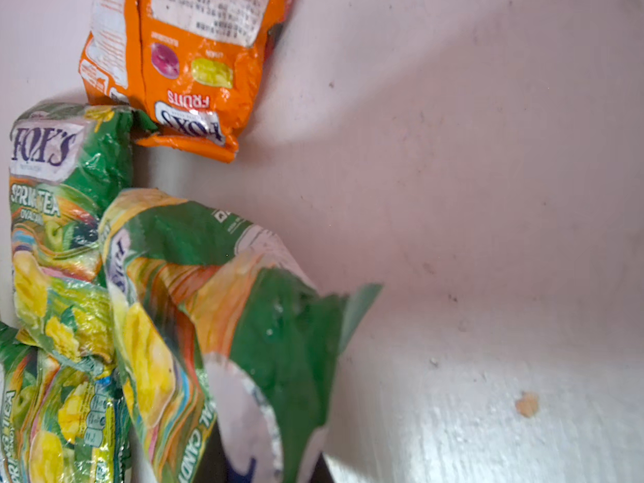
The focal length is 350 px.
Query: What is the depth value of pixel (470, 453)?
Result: It's roughly 13.1 centimeters from the lens.
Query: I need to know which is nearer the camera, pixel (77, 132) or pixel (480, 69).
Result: That's pixel (480, 69).
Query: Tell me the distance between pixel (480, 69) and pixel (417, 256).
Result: My estimate is 5.9 centimeters.
